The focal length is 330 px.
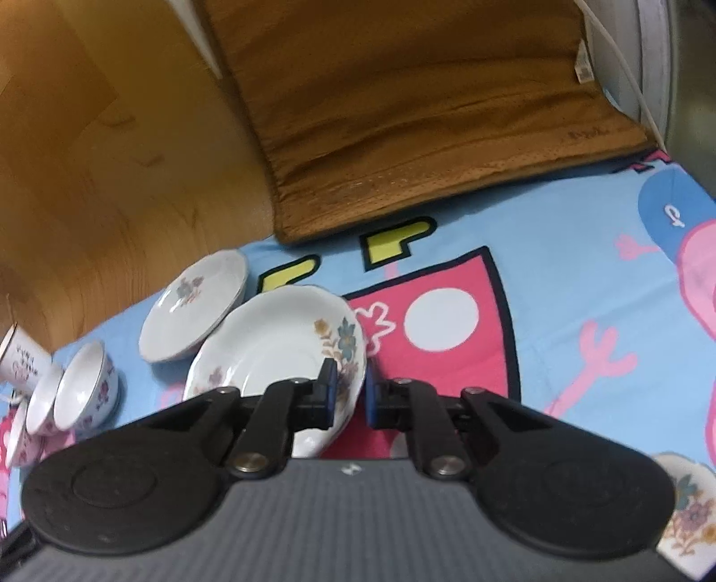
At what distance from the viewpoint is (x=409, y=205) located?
218 millimetres

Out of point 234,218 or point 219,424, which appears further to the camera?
point 234,218

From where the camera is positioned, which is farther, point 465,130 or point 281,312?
point 465,130

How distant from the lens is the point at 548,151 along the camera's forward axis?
0.661 ft

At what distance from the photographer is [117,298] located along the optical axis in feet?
1.147

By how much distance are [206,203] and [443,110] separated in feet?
0.836

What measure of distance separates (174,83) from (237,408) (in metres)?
0.291

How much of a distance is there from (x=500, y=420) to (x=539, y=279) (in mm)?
118

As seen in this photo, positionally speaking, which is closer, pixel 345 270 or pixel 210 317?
pixel 345 270

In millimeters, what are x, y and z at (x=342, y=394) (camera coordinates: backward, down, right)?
(-132, 44, -2)

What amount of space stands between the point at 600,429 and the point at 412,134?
0.262 meters

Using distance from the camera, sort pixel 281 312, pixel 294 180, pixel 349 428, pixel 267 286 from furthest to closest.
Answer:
pixel 294 180
pixel 267 286
pixel 281 312
pixel 349 428

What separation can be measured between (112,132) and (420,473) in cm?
36.3

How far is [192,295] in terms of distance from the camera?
0.283 metres

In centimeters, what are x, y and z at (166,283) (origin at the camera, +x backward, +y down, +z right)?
(-34.1, -0.5, -20.6)

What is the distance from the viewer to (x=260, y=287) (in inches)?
10.06

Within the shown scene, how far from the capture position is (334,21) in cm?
20.0

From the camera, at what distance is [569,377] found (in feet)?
0.407

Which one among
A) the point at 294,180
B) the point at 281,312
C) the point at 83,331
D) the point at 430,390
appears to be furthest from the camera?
the point at 83,331

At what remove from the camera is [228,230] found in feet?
1.077

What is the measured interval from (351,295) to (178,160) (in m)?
0.231

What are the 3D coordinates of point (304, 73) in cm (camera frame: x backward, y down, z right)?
(-23.3, -17.6, -3.6)

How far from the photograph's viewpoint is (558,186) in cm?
19.1
